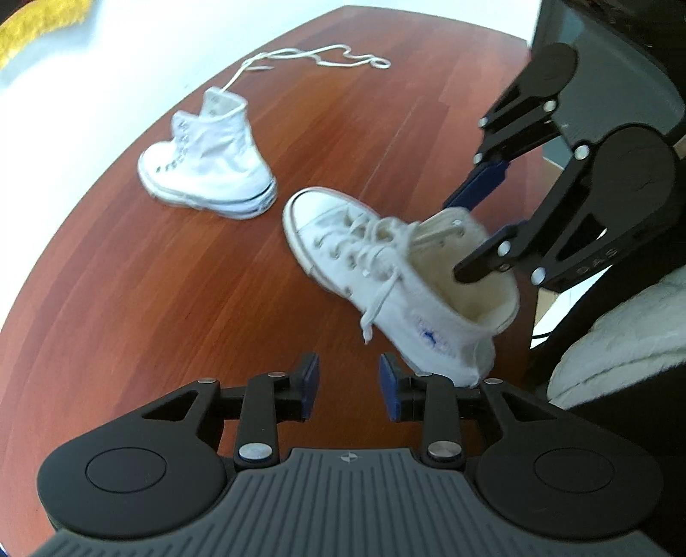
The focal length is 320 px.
Question: What's the camera's distance to the desk at (128, 300)?
A. 30.5 centimeters
B. 61.7 centimeters
Answer: A

Question: What's the camera's distance to the laced shoe at (398, 278)?
A. 8.5 centimeters
B. 18.2 centimeters
Answer: B

Question: What's the camera's distance to the unlaced shoe at (209, 171)?
A. 16.6 centimeters
B. 31.5 centimeters
C. 8.8 centimeters
Answer: B

Question: What's the camera's distance to the spot at (282, 393)?
A. 33.2 centimeters
B. 18.4 centimeters
C. 10.2 centimeters
Answer: C

Question: What's the camera's distance to the spot at (314, 440)?
A. 23.9 centimeters
B. 63.6 centimeters
C. 14.6 centimeters
D. 39.0 centimeters
Answer: A

Question: What's the camera's distance to the spot at (446, 119)?
A. 29.7 centimeters
B. 44.8 centimeters
C. 19.7 centimeters
Answer: B

Question: So how far is the unlaced shoe at (209, 171) from the spot at (362, 223)?
A. 18.3 centimeters
B. 4.2 centimeters
C. 8.8 centimeters
D. 38.3 centimeters
Answer: A

